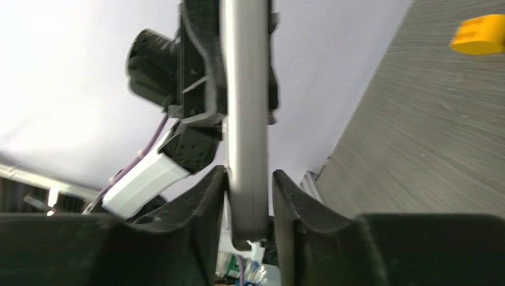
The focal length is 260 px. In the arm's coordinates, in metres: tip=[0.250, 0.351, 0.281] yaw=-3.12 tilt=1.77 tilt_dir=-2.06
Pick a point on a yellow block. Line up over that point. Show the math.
Yellow block: at (479, 37)
Where the gripper would land: right of the image
Gap right in the image ≈ 0.185 m (measured in the arm's xy plane; from this camera angle, the point appears left of the landing spot)
Gap up in the image ≈ 0.198 m
Image right, in the arm's axes = (cos(yaw), sin(yaw)) = (cos(-3.12), sin(-3.12)) = (-1.000, -0.022)
Image up, in the arm's axes = (-sin(yaw), cos(yaw)) = (0.022, -1.000)
Move = gap right × image right + gap up × image up = 0.185 × (-1.000, -0.022) + 0.198 × (0.022, -1.000) = (-0.181, -0.202) m
Goal = tip + move = (0.250, 0.351) + (-0.181, -0.202) = (0.069, 0.149) m
Distance to move = √((-0.181)² + (-0.202)²) = 0.271 m
Lined up before the move (within 0.02 m)? 0.271 ≥ 0.02, so no
